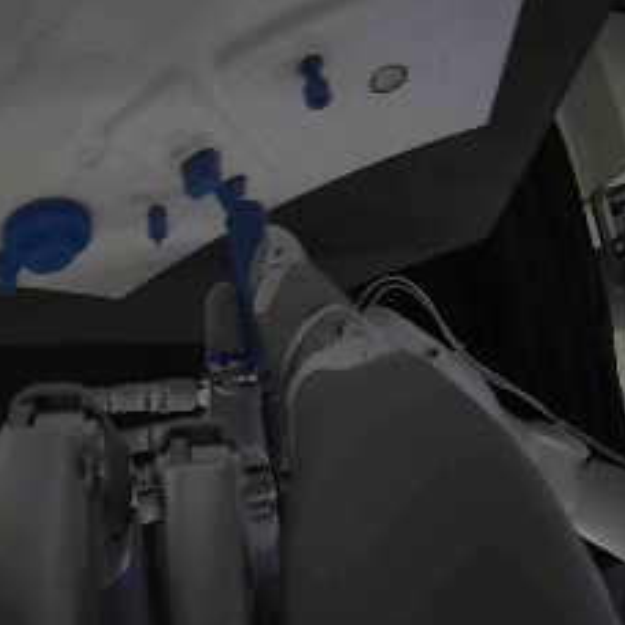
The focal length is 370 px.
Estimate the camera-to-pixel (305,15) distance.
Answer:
153 mm.
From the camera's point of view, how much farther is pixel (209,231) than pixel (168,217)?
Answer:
51 mm.
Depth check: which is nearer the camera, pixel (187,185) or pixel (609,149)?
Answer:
Pixel (187,185).
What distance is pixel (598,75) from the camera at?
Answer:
1066 mm.
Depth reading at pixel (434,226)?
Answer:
516 mm.
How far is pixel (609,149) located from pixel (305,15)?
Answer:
1548 mm.
